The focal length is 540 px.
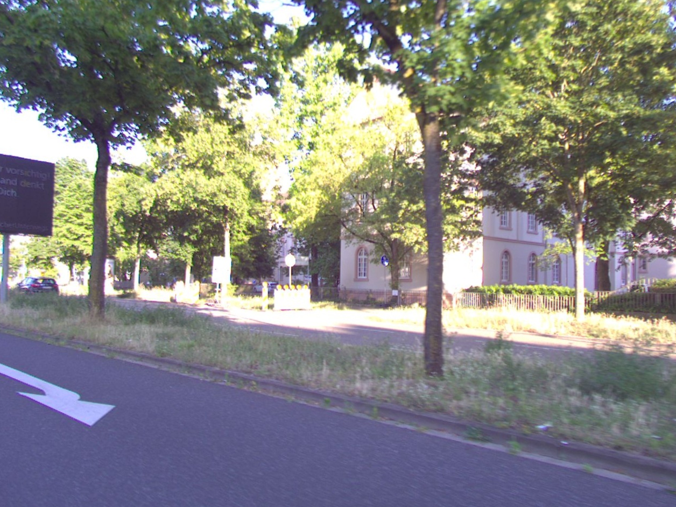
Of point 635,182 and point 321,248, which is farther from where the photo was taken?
point 321,248

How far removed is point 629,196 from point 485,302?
10.5 meters

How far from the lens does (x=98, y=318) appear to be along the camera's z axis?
1320 centimetres

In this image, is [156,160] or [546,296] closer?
[546,296]

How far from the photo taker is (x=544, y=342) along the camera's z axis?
47.2ft

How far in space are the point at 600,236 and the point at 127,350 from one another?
48.9ft

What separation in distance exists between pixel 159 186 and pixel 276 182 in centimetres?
775

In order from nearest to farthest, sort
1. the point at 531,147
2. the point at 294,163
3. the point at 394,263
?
the point at 531,147
the point at 394,263
the point at 294,163

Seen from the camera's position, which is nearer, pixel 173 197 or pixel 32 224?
pixel 32 224

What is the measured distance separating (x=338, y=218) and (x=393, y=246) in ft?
11.6

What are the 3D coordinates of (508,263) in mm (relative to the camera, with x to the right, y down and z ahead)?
(12253, 695, 37670)

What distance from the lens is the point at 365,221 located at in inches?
1288

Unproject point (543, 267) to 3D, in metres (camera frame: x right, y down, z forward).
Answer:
(10.45, 0.68, 26.65)

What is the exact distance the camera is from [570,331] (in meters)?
16.2

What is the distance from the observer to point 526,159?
1731cm

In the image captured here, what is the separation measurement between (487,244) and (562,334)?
20179mm

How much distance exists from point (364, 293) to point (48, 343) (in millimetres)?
26242

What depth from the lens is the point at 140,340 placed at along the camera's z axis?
10376 mm

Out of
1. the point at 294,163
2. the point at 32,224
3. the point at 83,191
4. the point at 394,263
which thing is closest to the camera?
the point at 32,224

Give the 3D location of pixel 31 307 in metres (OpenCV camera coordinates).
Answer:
(-9.46, 1.64, 17.22)

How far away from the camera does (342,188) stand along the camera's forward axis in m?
27.6

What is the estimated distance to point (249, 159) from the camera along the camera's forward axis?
3715 cm

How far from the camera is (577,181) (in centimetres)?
1948
